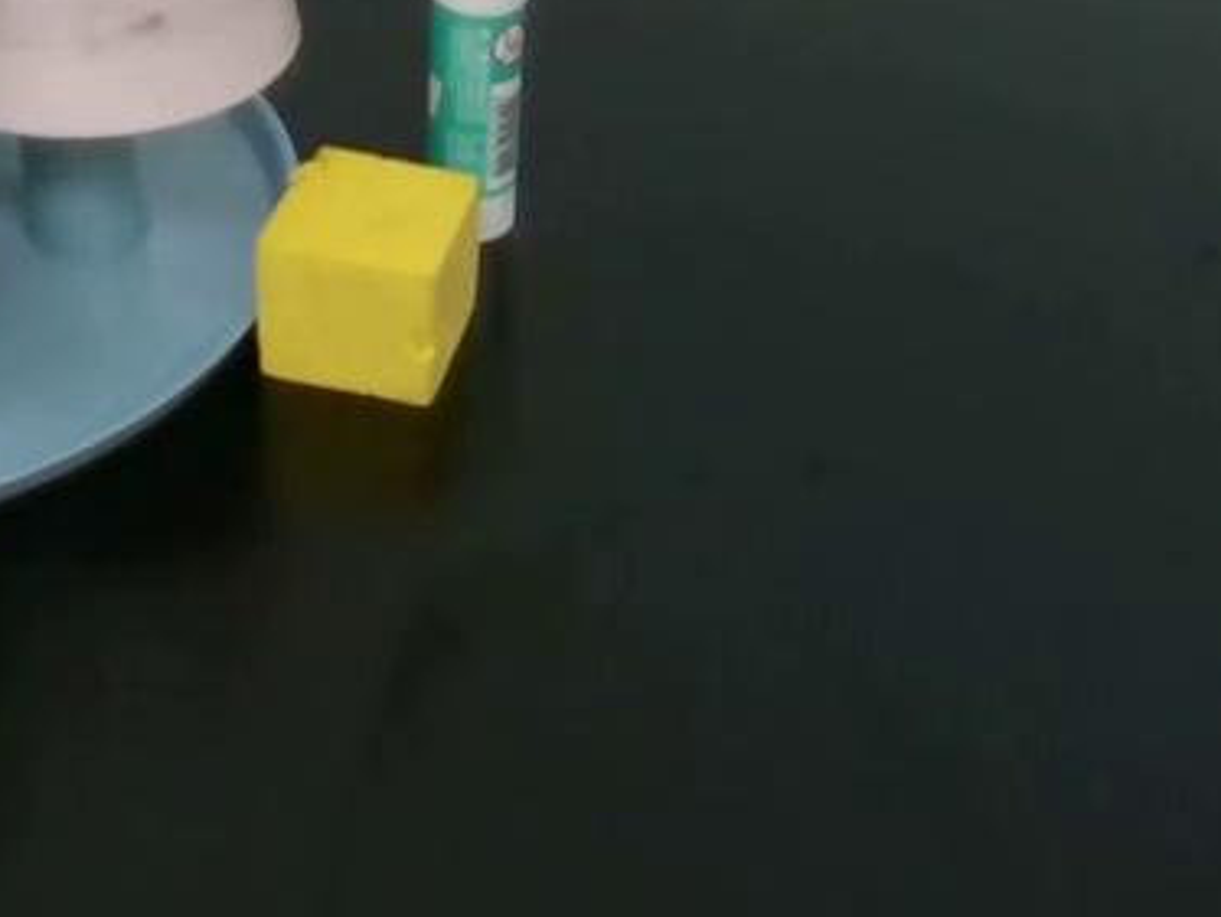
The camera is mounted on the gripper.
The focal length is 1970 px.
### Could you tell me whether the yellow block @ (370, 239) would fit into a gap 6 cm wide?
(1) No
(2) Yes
2

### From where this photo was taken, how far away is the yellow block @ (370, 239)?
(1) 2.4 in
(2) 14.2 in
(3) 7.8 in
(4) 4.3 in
2

